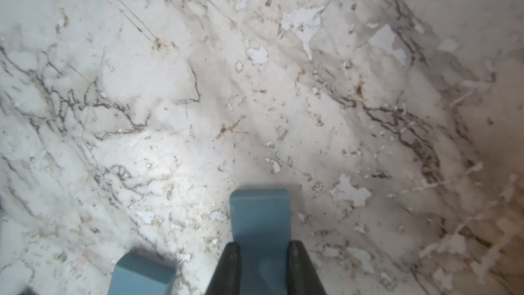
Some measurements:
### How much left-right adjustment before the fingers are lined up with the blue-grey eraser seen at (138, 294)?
Left: 0.052 meters

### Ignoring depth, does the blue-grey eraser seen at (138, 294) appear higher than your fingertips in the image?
No

